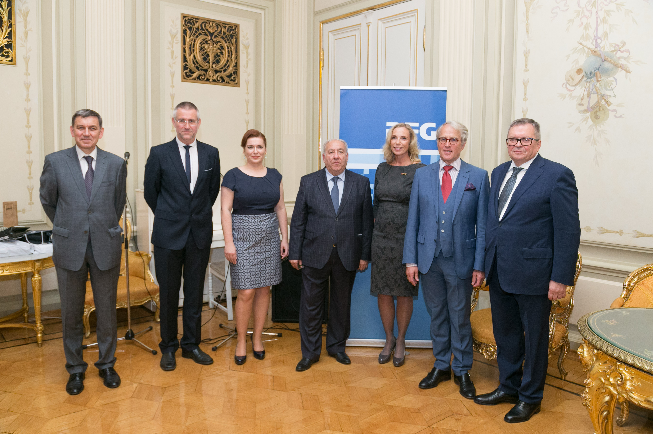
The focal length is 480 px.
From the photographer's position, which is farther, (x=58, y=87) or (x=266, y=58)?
(x=266, y=58)

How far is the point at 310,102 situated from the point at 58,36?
272 cm

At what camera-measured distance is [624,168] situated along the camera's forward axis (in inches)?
136

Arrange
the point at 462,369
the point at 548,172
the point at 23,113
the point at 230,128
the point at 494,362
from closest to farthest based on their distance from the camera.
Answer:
the point at 548,172, the point at 462,369, the point at 494,362, the point at 23,113, the point at 230,128

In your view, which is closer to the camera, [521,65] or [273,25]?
[521,65]

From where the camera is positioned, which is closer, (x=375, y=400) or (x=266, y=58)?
(x=375, y=400)

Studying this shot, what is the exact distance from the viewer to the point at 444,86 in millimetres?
4258

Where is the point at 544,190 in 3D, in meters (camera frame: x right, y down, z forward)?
(1.15, -0.14, 2.55)

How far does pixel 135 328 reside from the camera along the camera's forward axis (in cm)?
425

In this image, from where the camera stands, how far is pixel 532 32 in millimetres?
3873

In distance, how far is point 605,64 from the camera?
350cm

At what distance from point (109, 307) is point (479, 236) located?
7.74 ft

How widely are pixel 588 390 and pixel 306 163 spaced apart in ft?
14.4

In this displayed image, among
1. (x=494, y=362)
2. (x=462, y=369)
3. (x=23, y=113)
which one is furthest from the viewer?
(x=23, y=113)

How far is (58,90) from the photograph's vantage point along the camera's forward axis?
452 centimetres

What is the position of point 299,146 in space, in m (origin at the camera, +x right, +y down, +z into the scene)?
(-0.33, -0.87, 5.97)

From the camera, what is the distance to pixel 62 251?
9.48ft

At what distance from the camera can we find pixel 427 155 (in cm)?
374

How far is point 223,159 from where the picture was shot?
554cm

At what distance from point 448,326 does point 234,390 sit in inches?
56.2

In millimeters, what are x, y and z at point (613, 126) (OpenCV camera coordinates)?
(2069, -653, 3484)

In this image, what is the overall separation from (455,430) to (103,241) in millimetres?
2300

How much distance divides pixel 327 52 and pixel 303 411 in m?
4.27
